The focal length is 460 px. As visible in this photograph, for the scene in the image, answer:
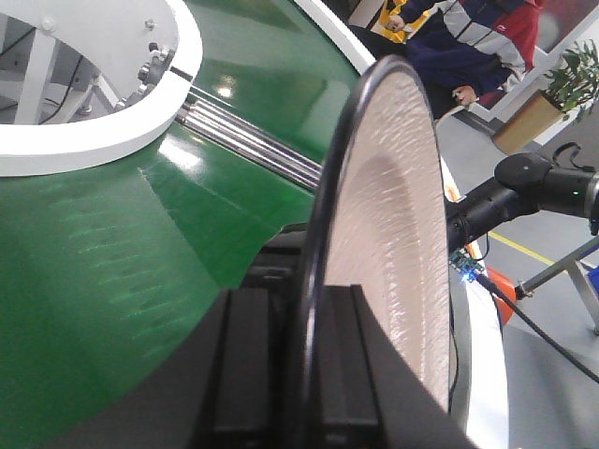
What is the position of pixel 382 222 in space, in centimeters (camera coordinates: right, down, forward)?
(4.4, 0.8, 21.3)

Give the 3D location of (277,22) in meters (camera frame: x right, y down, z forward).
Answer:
(-0.022, -0.428, 1.091)

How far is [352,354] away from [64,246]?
41.1cm

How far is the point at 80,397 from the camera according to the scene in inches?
14.30

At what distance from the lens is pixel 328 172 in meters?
0.100

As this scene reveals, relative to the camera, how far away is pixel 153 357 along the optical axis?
414 millimetres

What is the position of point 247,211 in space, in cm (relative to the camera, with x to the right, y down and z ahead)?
(-5.2, 0.9, 60.9)

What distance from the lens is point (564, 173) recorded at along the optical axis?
56.7cm

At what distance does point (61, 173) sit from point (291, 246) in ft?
1.399

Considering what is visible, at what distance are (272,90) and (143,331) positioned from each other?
1.876 feet

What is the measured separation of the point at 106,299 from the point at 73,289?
0.029 metres

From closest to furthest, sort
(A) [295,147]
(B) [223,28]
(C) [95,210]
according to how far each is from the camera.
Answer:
(C) [95,210], (A) [295,147], (B) [223,28]

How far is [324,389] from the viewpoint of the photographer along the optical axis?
0.258ft

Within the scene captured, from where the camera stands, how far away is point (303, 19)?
1199 millimetres

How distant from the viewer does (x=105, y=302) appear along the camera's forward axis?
16.66 inches

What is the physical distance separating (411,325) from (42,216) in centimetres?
36.1

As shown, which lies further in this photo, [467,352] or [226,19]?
[226,19]

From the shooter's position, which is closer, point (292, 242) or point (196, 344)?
point (196, 344)

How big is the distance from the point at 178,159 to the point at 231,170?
80mm

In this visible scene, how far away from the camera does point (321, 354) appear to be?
86 mm

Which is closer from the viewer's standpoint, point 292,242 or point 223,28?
point 292,242

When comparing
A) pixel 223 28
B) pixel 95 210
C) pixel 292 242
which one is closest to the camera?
pixel 292 242

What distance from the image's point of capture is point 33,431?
32.9 centimetres
